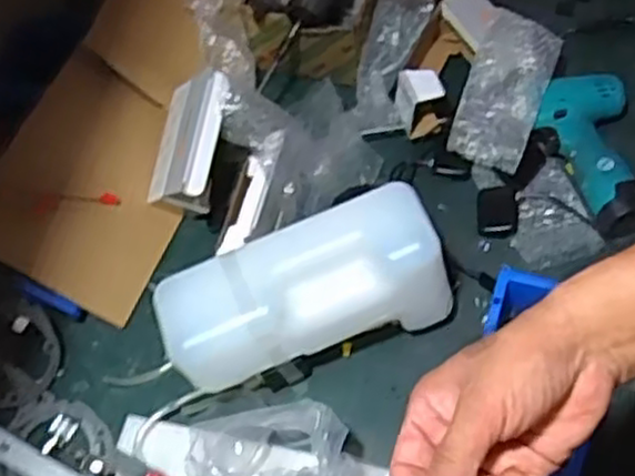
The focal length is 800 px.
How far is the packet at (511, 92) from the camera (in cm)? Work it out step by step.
Edges: (530, 19), (474, 165)
True span ≈ 17.0 cm
Apparent span = √((530 - 474)² + (165 - 19)²) = 156 px
Distance from the camera = focal length · true span / apparent span = 800 · 17.0 / 156 = 87.2 cm
